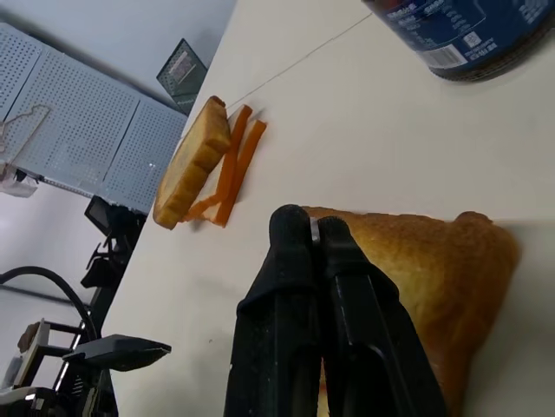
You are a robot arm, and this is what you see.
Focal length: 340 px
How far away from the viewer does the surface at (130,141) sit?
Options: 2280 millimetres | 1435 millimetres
1435 millimetres
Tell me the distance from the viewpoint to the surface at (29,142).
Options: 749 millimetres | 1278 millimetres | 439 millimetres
1278 millimetres
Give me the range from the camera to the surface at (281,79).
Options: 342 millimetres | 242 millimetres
342 millimetres
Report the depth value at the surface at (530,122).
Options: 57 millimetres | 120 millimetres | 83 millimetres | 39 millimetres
120 millimetres
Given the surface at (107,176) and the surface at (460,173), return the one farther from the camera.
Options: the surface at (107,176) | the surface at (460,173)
the surface at (107,176)
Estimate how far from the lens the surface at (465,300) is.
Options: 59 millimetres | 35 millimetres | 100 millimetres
100 millimetres
